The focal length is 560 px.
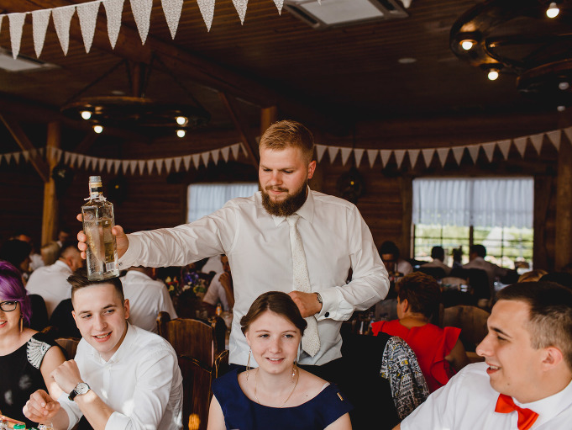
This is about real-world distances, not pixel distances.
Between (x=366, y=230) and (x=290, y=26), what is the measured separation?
3980 millimetres

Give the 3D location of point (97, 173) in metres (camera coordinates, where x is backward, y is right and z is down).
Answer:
(-14.08, -4.79, -1.05)

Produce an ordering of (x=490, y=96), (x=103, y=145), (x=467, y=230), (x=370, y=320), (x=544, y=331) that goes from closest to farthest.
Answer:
1. (x=544, y=331)
2. (x=370, y=320)
3. (x=490, y=96)
4. (x=467, y=230)
5. (x=103, y=145)

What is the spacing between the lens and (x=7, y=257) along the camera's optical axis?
17.9 ft

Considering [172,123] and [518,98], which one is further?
[518,98]

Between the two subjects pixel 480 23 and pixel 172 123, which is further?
pixel 172 123

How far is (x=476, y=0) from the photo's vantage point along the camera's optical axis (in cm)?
512

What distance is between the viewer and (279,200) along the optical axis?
85.7 inches

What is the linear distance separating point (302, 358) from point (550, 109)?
887cm

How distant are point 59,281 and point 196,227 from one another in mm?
3136

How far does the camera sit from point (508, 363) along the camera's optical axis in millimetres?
1646

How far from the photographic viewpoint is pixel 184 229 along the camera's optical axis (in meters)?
2.15

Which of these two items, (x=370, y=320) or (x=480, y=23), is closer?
(x=480, y=23)

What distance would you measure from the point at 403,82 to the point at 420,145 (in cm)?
280

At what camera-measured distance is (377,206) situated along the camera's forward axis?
1116cm

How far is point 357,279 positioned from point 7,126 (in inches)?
390

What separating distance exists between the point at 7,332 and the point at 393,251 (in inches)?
232

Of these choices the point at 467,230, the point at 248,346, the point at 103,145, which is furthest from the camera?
the point at 103,145

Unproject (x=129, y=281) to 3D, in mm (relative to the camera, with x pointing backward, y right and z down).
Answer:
(-4320, -1218, 517)

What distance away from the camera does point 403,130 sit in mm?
10673

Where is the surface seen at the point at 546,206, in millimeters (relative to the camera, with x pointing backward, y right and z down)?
(-9829, 4549, -147)

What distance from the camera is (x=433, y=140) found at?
10.6 m

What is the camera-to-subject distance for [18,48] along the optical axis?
10.5ft
